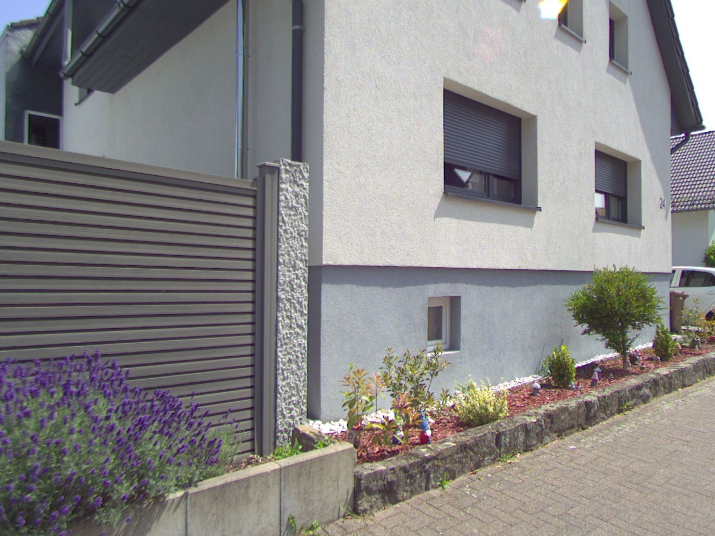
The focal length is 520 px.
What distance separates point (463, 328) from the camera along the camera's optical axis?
19.2ft

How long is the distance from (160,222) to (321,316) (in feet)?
6.18

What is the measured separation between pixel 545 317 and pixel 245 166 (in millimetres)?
4400

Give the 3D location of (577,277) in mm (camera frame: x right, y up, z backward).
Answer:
(3278, -135, -7689)

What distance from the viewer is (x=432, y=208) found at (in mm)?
5463

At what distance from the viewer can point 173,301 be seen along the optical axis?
3018mm

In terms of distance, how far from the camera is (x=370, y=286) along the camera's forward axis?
4.86m

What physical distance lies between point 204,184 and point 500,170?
181 inches

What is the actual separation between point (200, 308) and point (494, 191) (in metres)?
4.65

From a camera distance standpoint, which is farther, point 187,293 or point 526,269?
point 526,269

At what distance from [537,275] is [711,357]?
2555 mm

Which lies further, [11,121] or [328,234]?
[11,121]

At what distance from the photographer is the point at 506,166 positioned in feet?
22.2

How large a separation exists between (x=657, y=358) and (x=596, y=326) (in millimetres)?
1394

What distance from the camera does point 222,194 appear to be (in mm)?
3220

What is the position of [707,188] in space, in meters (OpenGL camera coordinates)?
(15.29, 3.35, -22.45)

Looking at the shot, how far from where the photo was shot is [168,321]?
2.98 meters

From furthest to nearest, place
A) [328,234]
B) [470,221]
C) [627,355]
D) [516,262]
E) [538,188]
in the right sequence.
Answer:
[627,355] > [538,188] > [516,262] > [470,221] > [328,234]

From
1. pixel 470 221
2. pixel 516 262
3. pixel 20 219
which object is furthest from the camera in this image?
pixel 516 262

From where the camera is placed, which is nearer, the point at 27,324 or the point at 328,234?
the point at 27,324

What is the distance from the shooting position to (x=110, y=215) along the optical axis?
2.79 metres

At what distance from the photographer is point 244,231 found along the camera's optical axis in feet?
10.9

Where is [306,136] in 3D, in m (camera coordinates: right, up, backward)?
(-0.46, 1.15, -4.71)
